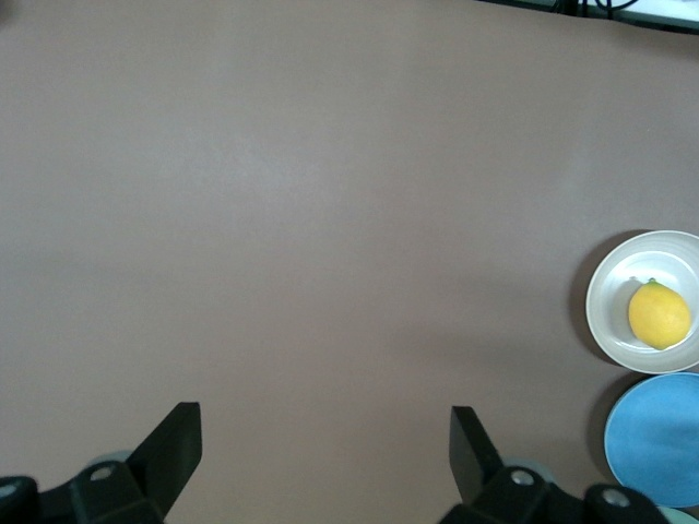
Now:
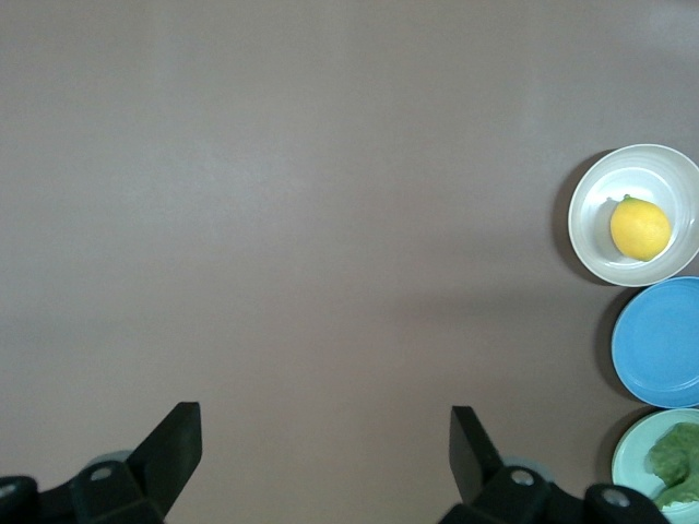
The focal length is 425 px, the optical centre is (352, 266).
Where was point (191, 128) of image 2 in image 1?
[235, 120]
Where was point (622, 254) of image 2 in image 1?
[634, 337]
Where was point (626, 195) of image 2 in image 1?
[651, 279]
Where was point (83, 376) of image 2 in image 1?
[75, 337]
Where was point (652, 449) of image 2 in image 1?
out of view
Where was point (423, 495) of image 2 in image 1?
out of view
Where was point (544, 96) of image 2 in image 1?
[589, 163]
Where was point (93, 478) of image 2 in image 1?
on the gripper
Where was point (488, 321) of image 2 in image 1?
[486, 373]
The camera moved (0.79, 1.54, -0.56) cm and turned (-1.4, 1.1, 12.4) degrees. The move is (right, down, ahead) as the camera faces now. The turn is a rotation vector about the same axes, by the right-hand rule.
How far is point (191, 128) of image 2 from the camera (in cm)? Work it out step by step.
Match in image 1: (235, 120)
Lens distortion: small
Without the rotation = (235, 120) rotated by (1.4, -1.1, -12.4) degrees = (195, 137)
Disparity in y = 137 - 128 = 9 px, too small to triangulate
Estimated depth ≈ 59.8 cm
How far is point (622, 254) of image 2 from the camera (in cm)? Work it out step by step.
Match in image 1: (634, 337)
Lens distortion: small
Without the rotation = (634, 337) rotated by (1.4, -1.1, -12.4) degrees = (629, 265)
Disparity in y = 265 - 254 = 11 px
Pixels from centre = 265 - 266 = -1 px
Depth = (focal length * move down - pixels from centre * move ahead) / disparity = (425 * 1.54 - (-1) * (-0.56)) / 11 = (654.5 - 0.56) / 11 = 653.94 / 11 = 59.4 cm
